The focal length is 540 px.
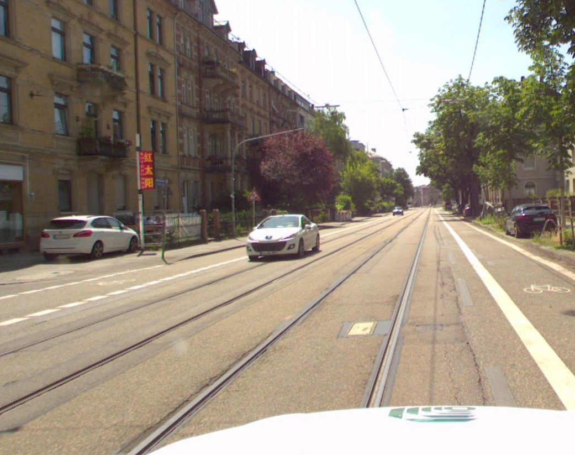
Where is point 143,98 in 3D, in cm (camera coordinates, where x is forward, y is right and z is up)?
(3601, -824, 790)

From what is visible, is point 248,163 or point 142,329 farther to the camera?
point 248,163

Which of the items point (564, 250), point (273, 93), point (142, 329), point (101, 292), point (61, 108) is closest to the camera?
point (142, 329)

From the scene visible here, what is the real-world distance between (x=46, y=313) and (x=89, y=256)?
1237cm

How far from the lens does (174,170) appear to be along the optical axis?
39.6m

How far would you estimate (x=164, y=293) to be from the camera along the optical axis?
1089cm

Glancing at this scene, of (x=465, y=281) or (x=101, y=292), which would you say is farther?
(x=101, y=292)

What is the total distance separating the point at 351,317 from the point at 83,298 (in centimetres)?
567

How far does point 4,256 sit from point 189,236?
7355 mm

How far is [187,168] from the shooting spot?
137ft

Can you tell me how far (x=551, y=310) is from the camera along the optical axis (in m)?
6.51

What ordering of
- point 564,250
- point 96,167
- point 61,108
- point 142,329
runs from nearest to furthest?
1. point 142,329
2. point 564,250
3. point 61,108
4. point 96,167

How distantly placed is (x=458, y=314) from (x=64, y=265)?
48.5ft

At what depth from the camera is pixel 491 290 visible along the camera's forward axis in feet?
27.2

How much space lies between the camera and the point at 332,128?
216 ft

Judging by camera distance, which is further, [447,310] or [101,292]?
[101,292]

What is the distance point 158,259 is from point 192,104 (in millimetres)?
24980

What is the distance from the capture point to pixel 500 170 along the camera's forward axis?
2948cm

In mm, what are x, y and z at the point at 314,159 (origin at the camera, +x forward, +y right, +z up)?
(48178, 2809, 5924)

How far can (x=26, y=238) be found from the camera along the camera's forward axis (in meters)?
26.5

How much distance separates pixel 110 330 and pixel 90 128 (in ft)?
79.2

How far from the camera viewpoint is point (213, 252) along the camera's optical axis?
21195 mm

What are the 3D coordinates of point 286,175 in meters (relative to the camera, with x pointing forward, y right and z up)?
(46.89, 0.38, 4.38)
